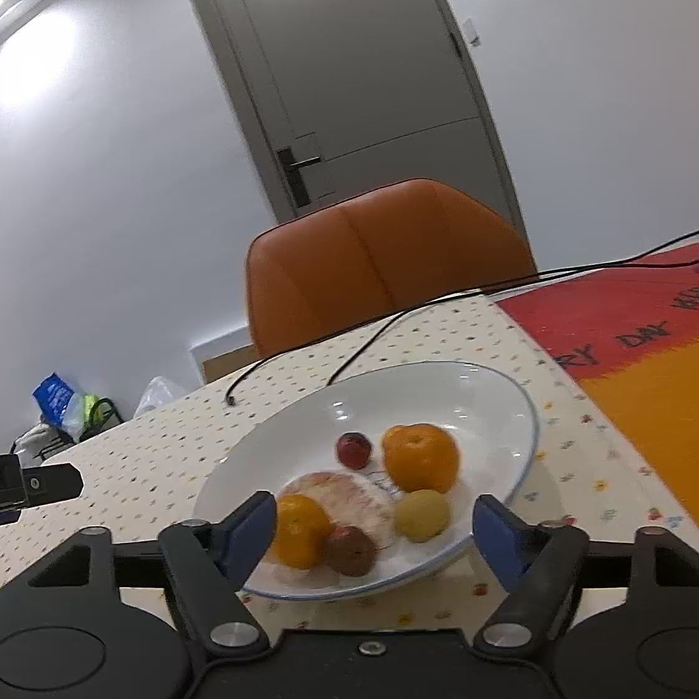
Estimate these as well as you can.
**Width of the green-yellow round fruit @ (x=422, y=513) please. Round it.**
~1 in

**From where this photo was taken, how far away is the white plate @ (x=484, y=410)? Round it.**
~11 in

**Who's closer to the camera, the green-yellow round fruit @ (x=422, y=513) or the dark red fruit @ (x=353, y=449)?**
the green-yellow round fruit

